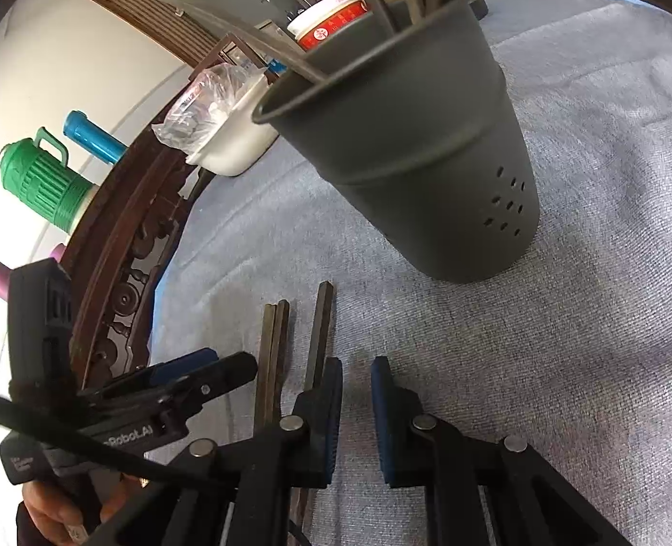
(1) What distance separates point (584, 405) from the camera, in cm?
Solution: 6.5
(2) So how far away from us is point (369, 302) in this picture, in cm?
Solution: 14.8
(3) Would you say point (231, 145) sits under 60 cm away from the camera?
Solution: yes
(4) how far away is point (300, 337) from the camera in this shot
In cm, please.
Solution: 17.0
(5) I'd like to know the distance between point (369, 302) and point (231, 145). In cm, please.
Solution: 33.0
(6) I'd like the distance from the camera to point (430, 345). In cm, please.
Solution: 11.7
